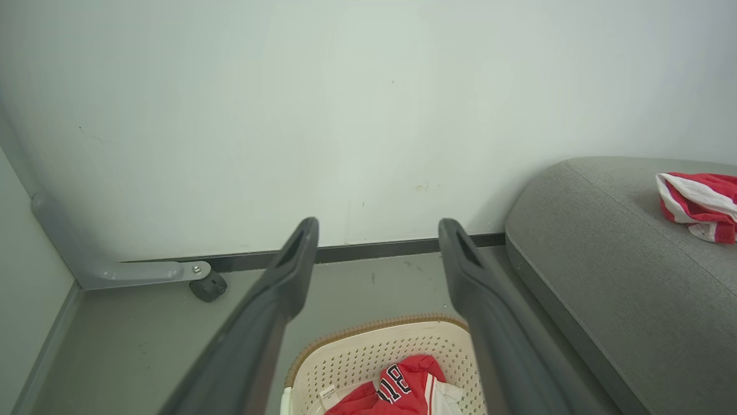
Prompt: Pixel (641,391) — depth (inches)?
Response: ~17.0 inches.

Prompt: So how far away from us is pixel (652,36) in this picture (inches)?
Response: ~21.4 inches.

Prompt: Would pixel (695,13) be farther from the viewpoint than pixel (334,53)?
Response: Yes.

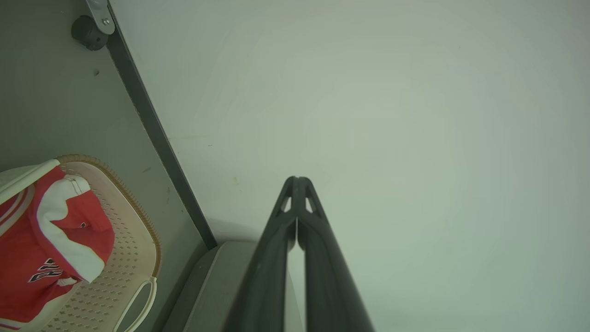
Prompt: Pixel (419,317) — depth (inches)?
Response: ~41.6 inches.

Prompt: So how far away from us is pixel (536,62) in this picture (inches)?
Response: ~17.1 inches.

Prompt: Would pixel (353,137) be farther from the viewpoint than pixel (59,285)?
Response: Yes.

